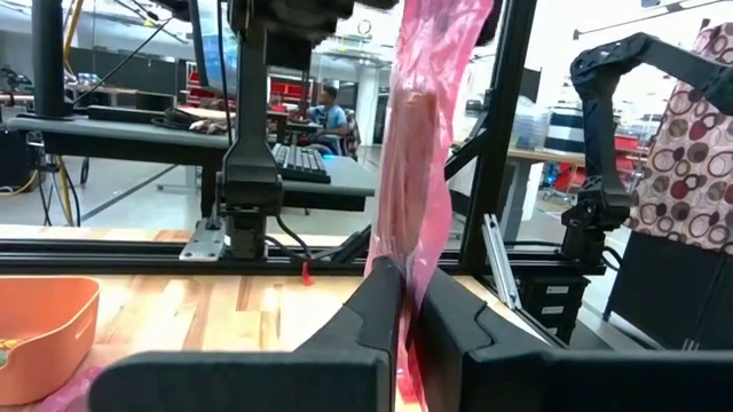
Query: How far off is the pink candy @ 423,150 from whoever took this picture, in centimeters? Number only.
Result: 9.1
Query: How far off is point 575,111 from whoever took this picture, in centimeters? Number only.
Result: 182.0
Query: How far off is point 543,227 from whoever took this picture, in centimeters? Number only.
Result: 340.0
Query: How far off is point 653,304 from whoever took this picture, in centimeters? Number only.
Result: 203.9
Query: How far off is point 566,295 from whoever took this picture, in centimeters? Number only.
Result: 65.5
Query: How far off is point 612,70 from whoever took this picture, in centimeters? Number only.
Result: 60.4
